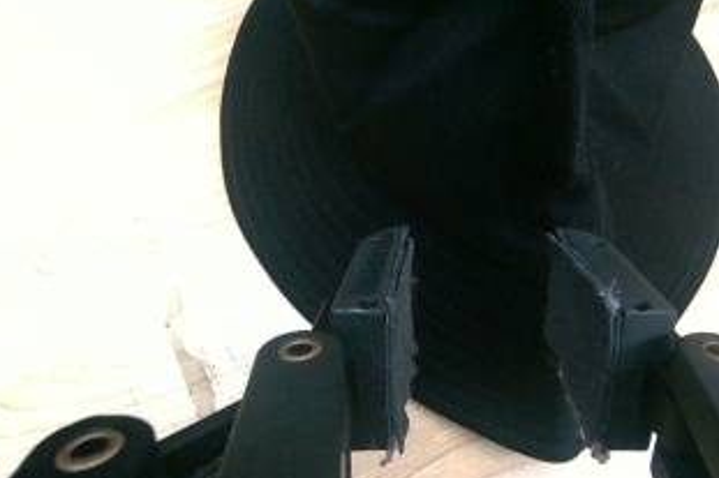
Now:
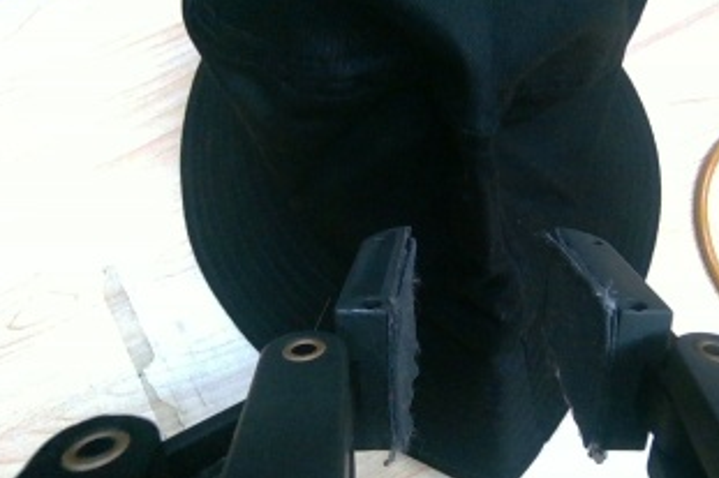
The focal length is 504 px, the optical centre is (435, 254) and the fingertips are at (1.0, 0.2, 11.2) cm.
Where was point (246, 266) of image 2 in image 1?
[284, 215]
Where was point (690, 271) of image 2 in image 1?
out of view
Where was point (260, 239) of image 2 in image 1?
[300, 187]
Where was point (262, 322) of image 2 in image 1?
[298, 272]
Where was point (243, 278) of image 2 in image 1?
[281, 226]
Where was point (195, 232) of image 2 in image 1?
[232, 180]
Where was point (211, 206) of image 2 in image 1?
[251, 149]
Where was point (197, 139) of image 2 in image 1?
[244, 64]
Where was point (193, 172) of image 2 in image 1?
[235, 106]
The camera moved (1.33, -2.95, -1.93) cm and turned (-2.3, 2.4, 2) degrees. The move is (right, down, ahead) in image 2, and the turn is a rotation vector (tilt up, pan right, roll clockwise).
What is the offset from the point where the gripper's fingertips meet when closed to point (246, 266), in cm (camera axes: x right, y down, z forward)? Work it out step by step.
In image 1: (284, 215)
Lens distortion: small
Corrected for the turn = (284, 215) rotated by (2.3, -2.4, -2) degrees = (258, 200)
Shift in y = 200 − 266 = -66 px
Pixels from centre = 200 − 254 = -54 px
Depth = (focal length × move down − pixels from centre × move ahead) / shift = (504 × (-2.95) − (-54) × (-1.93)) / (-66) = (-1486.8 − 104.22) / (-66) = -1591.02 / (-66) = 24.1 cm
Right of the camera = (x − centre x) × depth / focal length = (246 − 435) × 24.1 / 504 = -9.0 cm
Down from the camera = (y − centre y) × depth / focal length = (266 − 254) × 24.1 / 504 = 0.6 cm
Offset = (right, down, depth) − fingertips = (-9.0, 0.6, 24.1) − (1.0, 0.2, 11.2) = (-10.0, 0.4, 12.9) cm
Would the fingertips close on that exact spot? no
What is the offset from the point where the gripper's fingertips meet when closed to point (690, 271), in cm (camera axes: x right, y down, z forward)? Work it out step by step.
In image 1: out of view, so can't triangulate
Depth by eye ≈ 25.4 cm
Right of the camera ≈ 13.0 cm
Down from the camera ≈ 0.9 cm
Offset = (right, down, depth) − fingertips = (13.0, 0.9, 25.4) − (1.0, 0.2, 11.2) = (12.0, 0.7, 14.2) cm
Would the fingertips close on that exact spot? no
